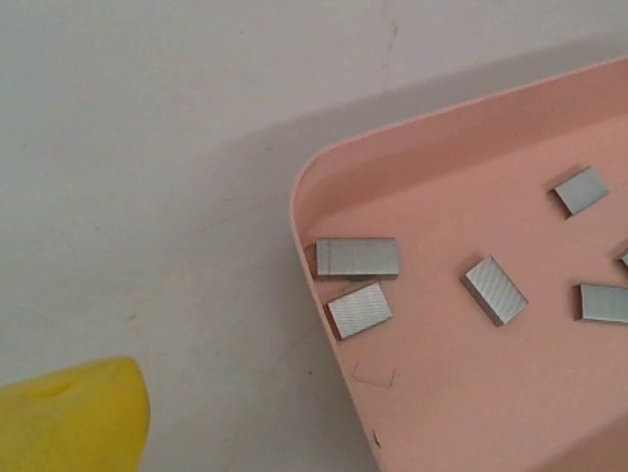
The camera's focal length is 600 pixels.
Forward distance along the approach axis, fingertips to the pink tray @ (517, 424), in cm? A rough figure will do.
Answer: 6 centimetres more.
In which direction and by how much should the end effector translate sideways to align with the pink tray @ (517, 424), in cm? A rough figure will do.
Answer: Best guess: 4 centimetres right.
